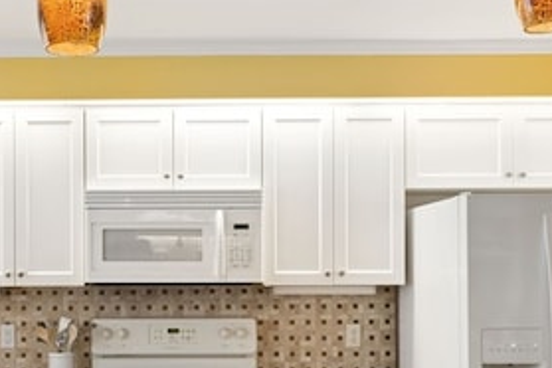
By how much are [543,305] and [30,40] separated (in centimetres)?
232

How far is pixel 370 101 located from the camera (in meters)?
3.77

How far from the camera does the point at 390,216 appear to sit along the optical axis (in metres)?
3.77

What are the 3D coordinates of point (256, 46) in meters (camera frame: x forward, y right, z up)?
(3.66, -0.10, 0.60)

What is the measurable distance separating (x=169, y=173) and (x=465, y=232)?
1272 millimetres

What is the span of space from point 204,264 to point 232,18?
105 centimetres

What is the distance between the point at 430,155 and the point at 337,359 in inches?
41.5

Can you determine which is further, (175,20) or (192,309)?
(192,309)

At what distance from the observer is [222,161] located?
3.66 meters

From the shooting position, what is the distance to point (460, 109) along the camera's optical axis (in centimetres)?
385

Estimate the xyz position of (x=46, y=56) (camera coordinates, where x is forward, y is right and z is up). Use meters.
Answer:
(3.57, -1.03, 0.58)

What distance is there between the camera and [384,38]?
3705 millimetres

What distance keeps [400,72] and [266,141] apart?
0.66 meters

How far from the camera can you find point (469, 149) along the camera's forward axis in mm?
3836

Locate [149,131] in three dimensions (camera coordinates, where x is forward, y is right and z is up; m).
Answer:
(3.62, -0.57, 0.24)

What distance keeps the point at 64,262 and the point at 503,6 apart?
207 cm

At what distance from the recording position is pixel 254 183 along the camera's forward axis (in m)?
3.66

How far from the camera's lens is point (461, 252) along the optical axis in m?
3.20

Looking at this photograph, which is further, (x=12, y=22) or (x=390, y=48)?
(x=390, y=48)

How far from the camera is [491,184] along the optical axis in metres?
3.84
